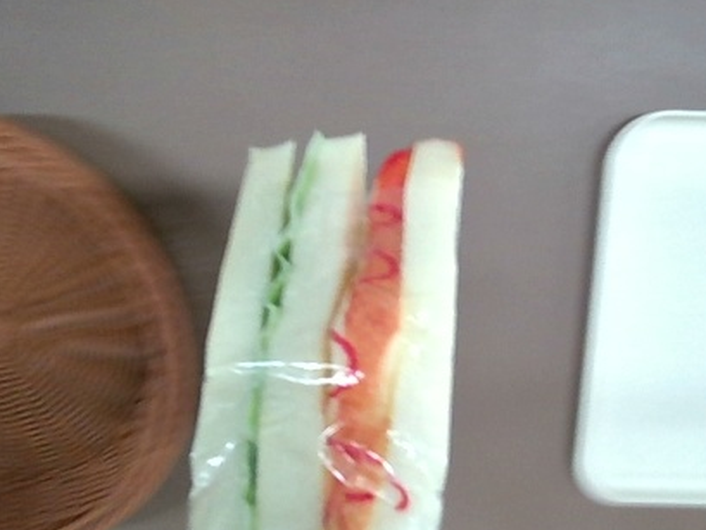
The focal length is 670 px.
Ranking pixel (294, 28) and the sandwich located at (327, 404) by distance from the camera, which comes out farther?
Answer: pixel (294, 28)
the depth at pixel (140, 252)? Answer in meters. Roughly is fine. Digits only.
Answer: 0.39
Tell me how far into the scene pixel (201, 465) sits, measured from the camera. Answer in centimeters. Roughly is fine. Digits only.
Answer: 12
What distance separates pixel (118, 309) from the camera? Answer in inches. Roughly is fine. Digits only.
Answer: 18
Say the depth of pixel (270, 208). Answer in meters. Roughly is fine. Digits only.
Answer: 0.15
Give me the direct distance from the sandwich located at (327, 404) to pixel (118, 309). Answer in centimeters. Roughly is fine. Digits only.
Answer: 36
